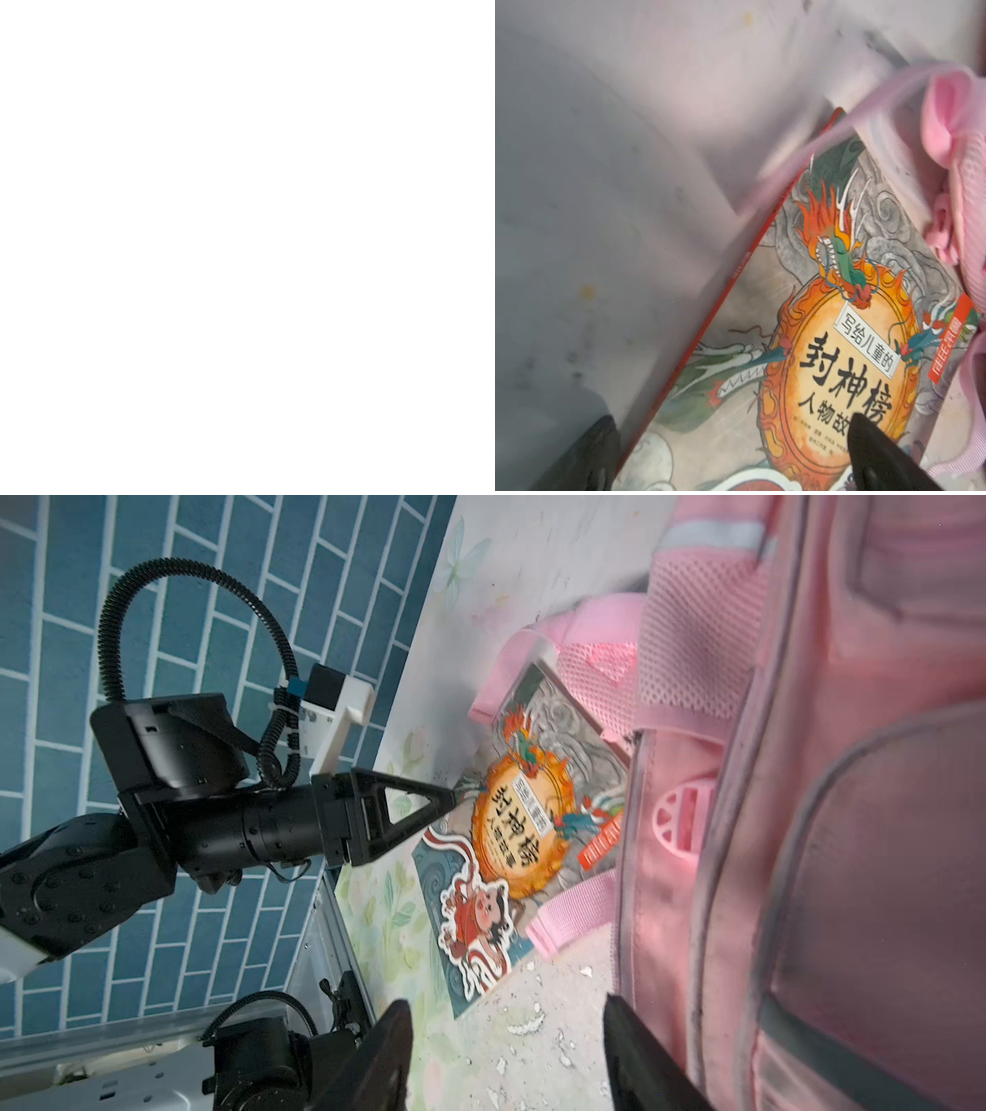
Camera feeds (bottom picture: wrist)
**fingertips to the book located at [533, 837] under 30 cm?**
yes

